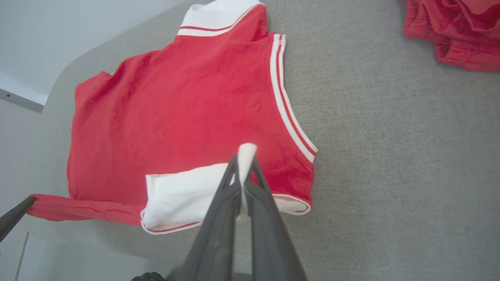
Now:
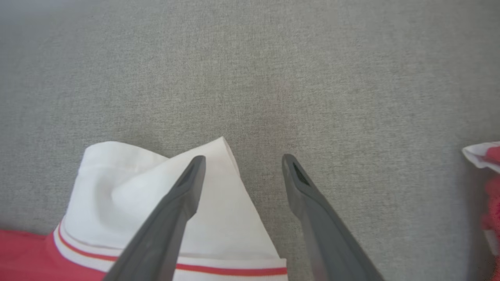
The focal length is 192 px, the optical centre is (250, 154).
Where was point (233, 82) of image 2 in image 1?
out of view
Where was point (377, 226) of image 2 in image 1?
[339, 15]
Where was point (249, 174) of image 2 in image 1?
[272, 14]
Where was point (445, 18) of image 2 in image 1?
out of view
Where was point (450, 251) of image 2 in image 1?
[386, 16]
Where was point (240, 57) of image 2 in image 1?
out of view
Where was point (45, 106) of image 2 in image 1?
[177, 24]
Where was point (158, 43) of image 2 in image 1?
out of view
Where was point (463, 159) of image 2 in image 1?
out of view
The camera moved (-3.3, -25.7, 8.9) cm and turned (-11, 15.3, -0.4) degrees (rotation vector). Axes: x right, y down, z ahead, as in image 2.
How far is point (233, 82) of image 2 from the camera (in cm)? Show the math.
In image 1: out of view, so can't triangulate
Estimated depth: about 14.8 cm
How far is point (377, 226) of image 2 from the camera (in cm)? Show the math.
In image 1: (339, 15)
Lens distortion: small
With the camera's turn undone = (339, 15) rotated by (11, -15.3, 0.4) degrees = (293, -33)
Disparity in y = -33 - 226 = -259 px
Pixels from centre = -33 - 154 = -187 px
Depth = (focal length * move down - pixels from centre * move ahead) / disparity = (192 * (-25.7) - (-187) * 8.9) / (-259) = (-4934.4 - (-1664.3)) / (-259) = -3270.1 / (-259) = 12.6 cm
